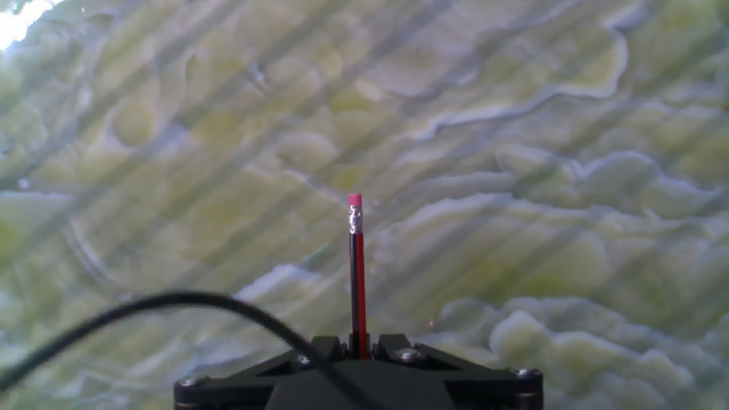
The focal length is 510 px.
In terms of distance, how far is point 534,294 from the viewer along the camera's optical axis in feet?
1.026

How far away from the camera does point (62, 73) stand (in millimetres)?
325

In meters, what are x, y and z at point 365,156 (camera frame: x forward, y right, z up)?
(0.317, -0.002, 0.027)

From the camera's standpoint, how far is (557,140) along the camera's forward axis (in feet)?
1.026

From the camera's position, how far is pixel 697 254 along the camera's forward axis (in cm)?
31.0

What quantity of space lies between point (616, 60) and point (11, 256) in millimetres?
393

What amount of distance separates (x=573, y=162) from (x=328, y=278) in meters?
0.165

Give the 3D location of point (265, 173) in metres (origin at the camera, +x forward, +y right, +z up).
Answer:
(0.320, -0.063, 0.017)

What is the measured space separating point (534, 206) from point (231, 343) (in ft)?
0.671

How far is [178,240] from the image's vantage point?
12.68 inches

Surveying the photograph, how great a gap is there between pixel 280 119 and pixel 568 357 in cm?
22.8

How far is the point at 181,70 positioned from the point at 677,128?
304 millimetres

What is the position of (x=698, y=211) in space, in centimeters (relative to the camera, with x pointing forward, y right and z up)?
(31.0, 19.8, -0.7)

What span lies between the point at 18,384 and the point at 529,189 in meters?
0.342

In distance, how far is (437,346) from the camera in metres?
0.315

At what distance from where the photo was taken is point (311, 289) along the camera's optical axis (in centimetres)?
31.9

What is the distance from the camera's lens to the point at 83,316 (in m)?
0.324

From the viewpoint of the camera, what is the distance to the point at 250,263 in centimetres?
32.0
